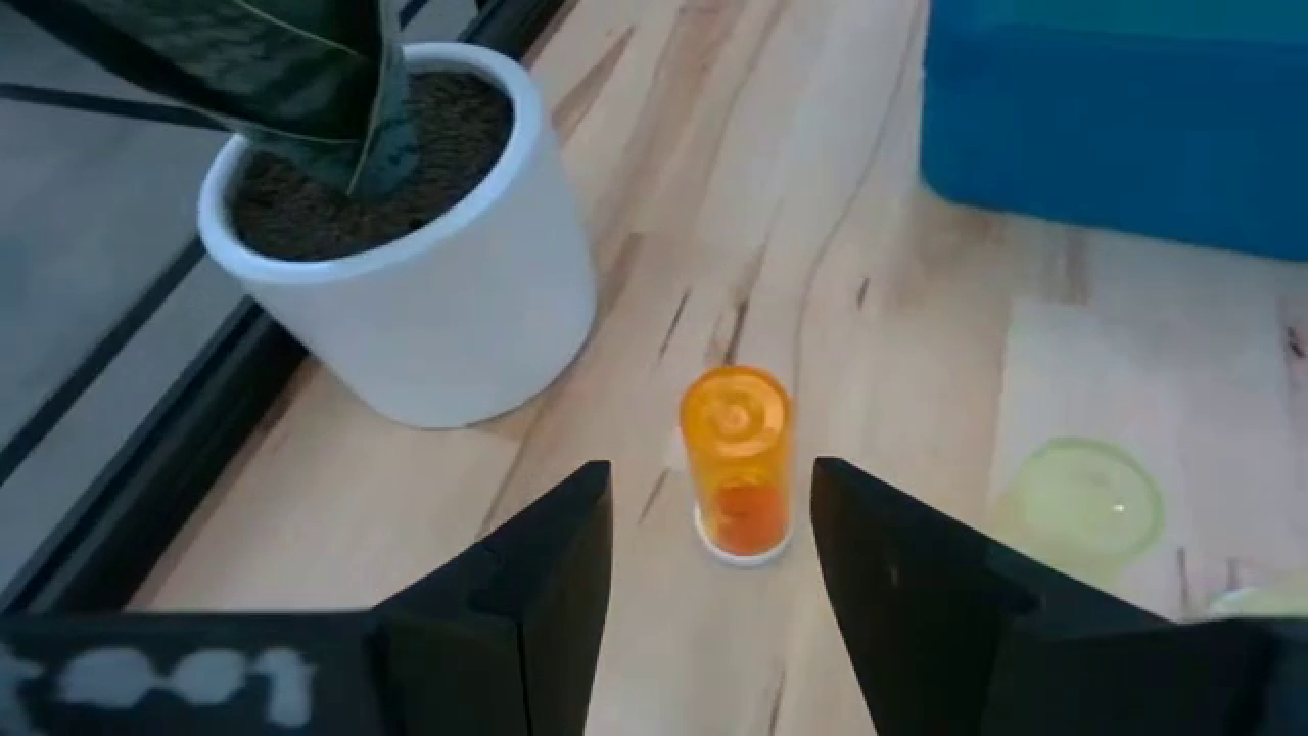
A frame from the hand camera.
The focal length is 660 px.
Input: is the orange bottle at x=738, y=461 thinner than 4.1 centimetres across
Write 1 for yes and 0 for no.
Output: 1
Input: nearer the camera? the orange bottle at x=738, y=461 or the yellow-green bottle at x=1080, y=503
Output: the orange bottle
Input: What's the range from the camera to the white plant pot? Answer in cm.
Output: 15.2 centimetres
